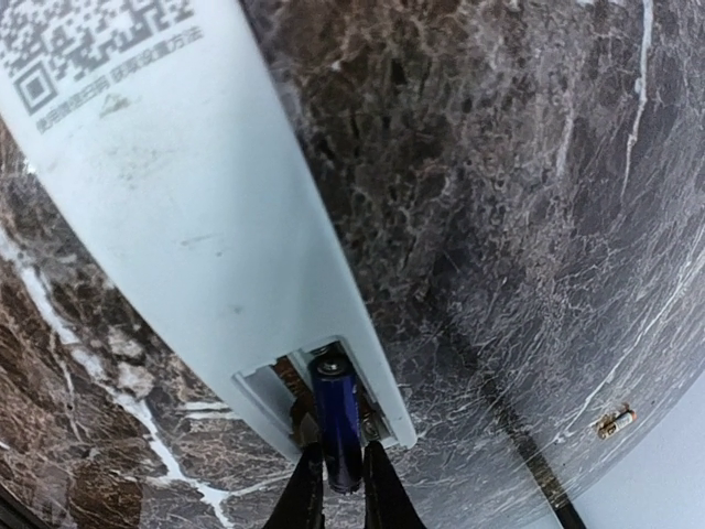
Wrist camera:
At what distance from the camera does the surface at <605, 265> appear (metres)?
0.116 metres.

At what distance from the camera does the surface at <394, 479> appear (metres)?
0.073 metres.

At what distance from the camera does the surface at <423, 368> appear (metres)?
0.117 metres.

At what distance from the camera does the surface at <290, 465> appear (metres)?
0.134 metres.

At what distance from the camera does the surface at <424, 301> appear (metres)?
0.100 metres.

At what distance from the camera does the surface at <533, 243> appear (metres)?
0.099 metres.

